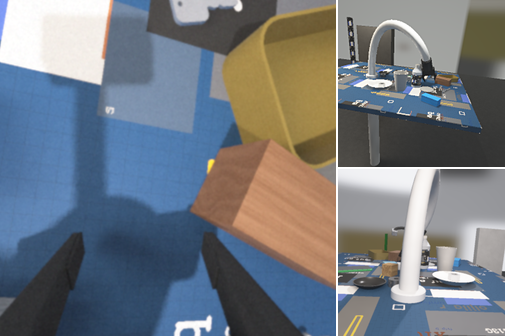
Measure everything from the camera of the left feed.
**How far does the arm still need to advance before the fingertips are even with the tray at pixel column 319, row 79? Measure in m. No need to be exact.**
about 0.11 meters

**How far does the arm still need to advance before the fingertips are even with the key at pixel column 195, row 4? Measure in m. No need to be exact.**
about 0.10 meters

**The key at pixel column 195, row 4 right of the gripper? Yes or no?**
yes

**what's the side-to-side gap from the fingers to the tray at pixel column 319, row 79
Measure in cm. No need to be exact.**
right 16 centimeters

